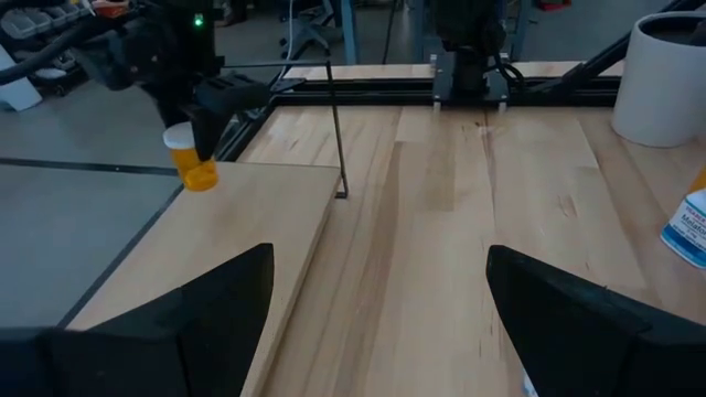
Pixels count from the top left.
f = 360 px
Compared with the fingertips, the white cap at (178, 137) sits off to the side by 191 millimeters to the left.
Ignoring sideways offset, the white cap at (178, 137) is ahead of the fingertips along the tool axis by 264 millimeters.
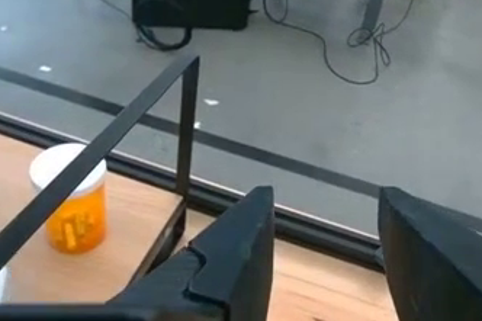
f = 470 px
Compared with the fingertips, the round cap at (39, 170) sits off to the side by 167 millimeters to the left.
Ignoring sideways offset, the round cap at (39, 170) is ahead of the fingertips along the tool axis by 171 millimeters.
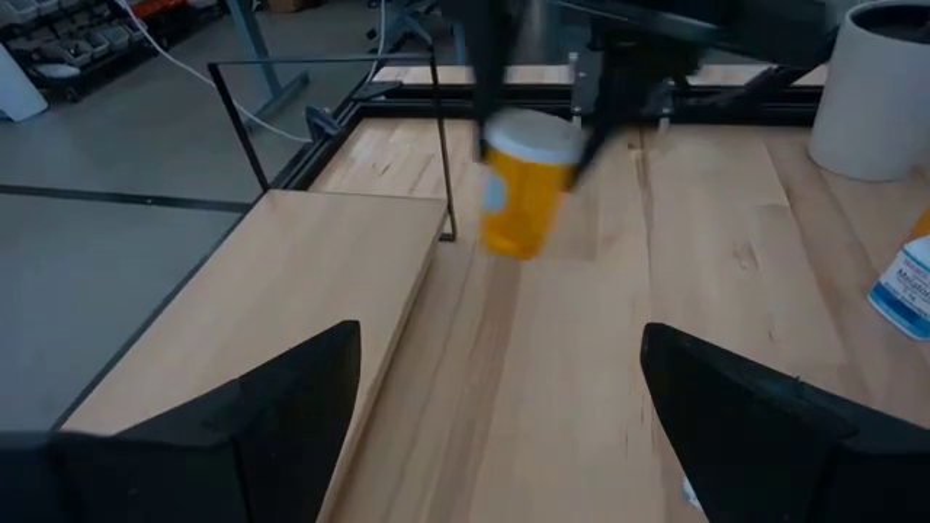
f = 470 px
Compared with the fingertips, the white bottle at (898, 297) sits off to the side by 310 millimeters to the right.
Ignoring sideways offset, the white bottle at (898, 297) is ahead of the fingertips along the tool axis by 223 millimeters.
